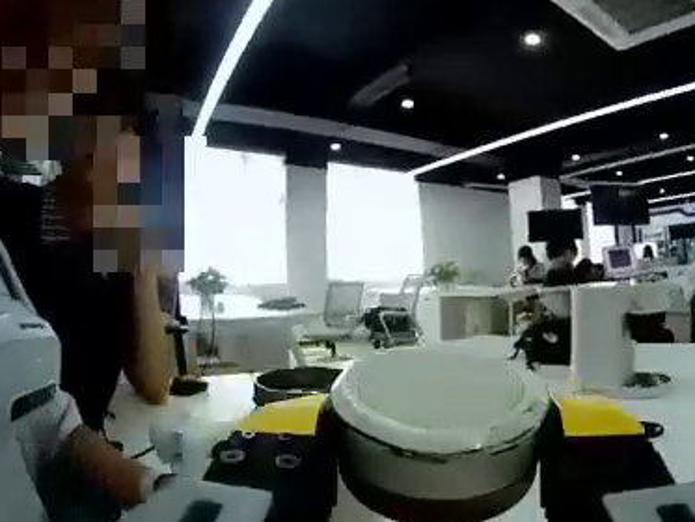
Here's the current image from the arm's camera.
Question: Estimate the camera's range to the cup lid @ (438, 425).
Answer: 0.09 meters

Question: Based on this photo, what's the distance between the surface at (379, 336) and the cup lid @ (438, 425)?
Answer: 3.20 meters

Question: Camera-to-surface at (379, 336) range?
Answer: 3.23 meters

